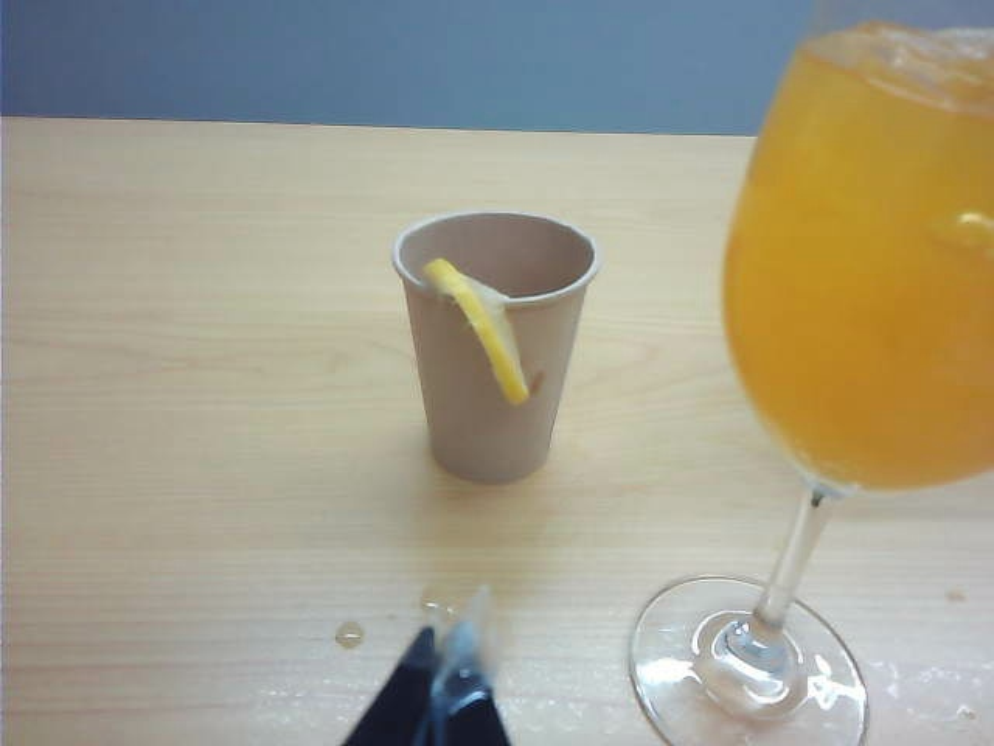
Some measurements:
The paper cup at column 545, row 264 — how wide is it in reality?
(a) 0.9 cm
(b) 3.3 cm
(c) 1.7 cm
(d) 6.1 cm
d
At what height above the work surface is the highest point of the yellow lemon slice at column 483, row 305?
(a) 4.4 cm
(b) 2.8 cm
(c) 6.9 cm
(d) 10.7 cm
d
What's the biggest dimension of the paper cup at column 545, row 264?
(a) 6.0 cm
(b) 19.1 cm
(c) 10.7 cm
c
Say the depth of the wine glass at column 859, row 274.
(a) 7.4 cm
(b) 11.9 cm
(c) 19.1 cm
b
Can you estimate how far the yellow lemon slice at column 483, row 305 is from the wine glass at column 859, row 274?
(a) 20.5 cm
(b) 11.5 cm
b
